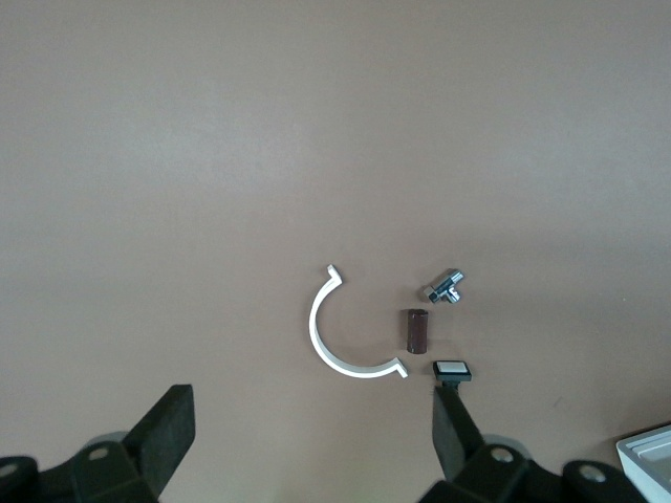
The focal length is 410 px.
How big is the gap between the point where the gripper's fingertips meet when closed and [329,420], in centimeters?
52.1

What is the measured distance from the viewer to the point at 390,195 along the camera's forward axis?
0.583 metres

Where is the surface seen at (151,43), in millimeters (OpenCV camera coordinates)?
(-260, -295, 559)

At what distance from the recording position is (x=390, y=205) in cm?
58.6

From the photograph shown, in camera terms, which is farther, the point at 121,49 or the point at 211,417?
the point at 211,417

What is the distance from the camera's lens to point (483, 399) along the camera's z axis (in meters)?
0.631

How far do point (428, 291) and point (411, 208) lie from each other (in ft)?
0.408

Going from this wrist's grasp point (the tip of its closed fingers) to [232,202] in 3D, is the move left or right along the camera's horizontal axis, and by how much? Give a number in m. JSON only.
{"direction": "left", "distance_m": 0.145}

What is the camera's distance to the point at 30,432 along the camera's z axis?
66.6 centimetres

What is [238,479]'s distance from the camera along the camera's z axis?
0.669m

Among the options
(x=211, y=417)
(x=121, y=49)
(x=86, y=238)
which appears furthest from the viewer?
(x=211, y=417)

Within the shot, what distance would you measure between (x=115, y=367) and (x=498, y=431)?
0.616 metres

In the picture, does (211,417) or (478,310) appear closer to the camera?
(478,310)

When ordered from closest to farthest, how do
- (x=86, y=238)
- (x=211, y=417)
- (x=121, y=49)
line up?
(x=121, y=49) < (x=86, y=238) < (x=211, y=417)

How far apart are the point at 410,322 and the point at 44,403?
0.605 metres

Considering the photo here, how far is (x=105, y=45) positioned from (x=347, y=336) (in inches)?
21.28

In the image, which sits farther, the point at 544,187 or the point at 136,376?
the point at 136,376

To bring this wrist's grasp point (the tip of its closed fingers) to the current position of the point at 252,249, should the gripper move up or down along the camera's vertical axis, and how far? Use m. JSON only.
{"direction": "up", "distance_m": 0.071}

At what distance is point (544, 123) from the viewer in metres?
0.560

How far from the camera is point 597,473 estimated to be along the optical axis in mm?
95

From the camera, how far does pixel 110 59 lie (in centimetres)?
56.4

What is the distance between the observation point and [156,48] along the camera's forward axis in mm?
560

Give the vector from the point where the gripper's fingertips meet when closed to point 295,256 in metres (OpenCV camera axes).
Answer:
(-0.054, -0.062, 0.438)

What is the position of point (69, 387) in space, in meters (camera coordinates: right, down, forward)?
(-0.435, 0.212, 0.650)

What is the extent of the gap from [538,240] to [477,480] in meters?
0.560

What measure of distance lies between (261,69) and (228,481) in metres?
0.647

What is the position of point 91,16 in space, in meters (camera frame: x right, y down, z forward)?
(-0.340, -0.331, 0.555)
